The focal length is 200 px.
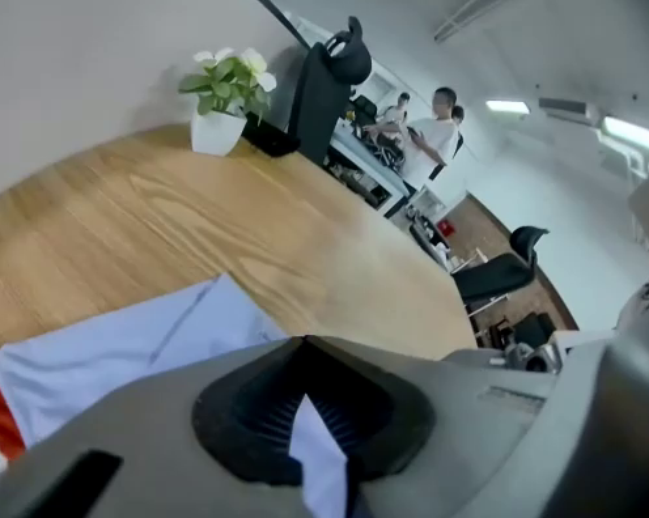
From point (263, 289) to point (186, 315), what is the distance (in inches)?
2.89

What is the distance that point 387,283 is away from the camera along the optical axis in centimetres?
32.7

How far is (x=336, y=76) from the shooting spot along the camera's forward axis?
51.1 cm

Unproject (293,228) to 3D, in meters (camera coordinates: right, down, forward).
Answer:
(-0.041, -0.041, 0.259)

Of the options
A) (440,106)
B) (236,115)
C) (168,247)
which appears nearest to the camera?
(168,247)

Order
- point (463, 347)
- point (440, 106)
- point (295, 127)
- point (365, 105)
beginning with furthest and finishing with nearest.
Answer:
point (365, 105) → point (440, 106) → point (295, 127) → point (463, 347)

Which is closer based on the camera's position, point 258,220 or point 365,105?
point 258,220

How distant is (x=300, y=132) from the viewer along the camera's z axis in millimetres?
513

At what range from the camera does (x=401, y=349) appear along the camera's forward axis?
249mm

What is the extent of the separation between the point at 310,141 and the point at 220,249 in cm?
61.4

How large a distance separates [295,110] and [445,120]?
1463 millimetres

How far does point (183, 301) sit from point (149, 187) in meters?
0.134

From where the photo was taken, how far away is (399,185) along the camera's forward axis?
122.3 cm

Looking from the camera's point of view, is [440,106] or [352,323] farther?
[440,106]

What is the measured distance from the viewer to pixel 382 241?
0.416 metres

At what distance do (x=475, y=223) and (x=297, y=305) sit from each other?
206.26 inches

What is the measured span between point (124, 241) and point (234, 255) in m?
0.098

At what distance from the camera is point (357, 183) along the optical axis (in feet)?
3.325

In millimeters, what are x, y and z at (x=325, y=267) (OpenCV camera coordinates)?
(1, 11, 251)

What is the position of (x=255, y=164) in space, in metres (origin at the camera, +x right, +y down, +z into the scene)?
(-0.113, -0.159, 0.295)

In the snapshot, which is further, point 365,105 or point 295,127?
point 365,105

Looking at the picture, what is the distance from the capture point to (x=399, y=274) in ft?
1.227

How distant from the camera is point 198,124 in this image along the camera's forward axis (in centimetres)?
18.6
